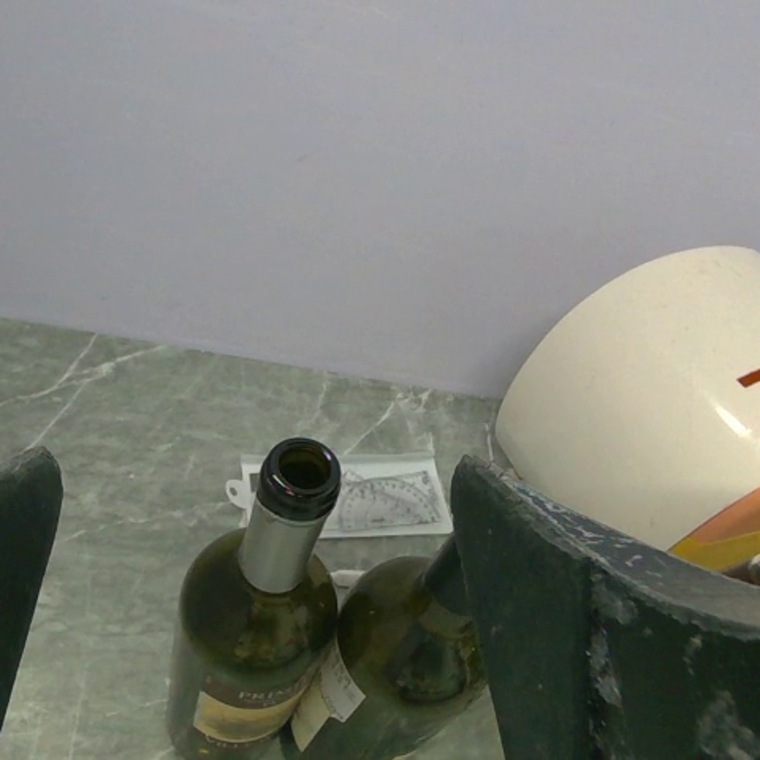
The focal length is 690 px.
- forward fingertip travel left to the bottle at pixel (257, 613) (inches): 1
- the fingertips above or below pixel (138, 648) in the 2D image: above
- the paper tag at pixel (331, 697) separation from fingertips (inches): 9
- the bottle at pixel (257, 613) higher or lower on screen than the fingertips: lower
